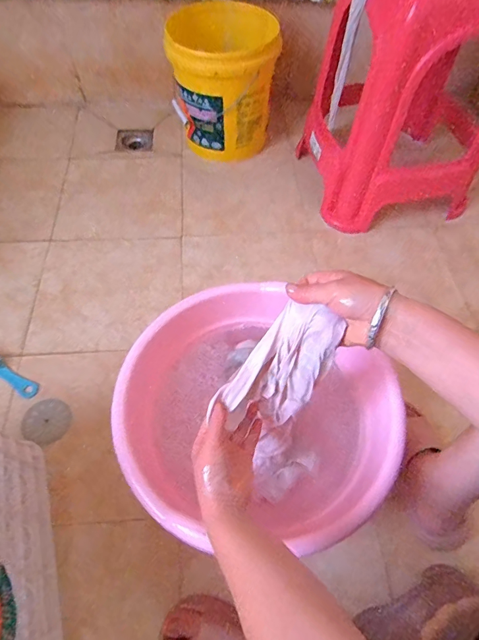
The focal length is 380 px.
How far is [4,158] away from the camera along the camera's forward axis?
1.091m

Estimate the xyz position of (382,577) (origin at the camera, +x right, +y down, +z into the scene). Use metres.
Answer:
(0.216, 0.389, 0.554)

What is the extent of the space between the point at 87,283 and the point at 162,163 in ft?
1.506

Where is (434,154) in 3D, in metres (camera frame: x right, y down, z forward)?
(0.545, -0.458, 1.090)

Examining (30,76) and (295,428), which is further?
(30,76)

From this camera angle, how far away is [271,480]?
547 millimetres

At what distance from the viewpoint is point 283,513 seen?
51.0 centimetres

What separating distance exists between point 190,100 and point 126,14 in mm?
346

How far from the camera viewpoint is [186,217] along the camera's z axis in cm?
99.3

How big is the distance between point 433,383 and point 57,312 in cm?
71.6

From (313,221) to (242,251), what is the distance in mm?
209

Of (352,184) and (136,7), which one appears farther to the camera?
(136,7)

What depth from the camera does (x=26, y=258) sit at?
87.1 centimetres

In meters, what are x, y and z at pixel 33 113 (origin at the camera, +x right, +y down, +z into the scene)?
(-0.624, -0.622, 1.216)

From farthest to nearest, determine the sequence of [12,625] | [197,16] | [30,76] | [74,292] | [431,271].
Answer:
[30,76], [197,16], [431,271], [74,292], [12,625]

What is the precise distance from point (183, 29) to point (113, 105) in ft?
1.065

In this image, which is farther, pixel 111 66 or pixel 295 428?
pixel 111 66

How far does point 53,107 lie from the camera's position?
1.229 metres

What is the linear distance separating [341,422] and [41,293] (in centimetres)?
65.4

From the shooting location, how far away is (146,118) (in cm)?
128.9

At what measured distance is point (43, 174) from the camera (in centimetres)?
106.5

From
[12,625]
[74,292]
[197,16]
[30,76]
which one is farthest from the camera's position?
[30,76]

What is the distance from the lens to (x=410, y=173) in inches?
37.72
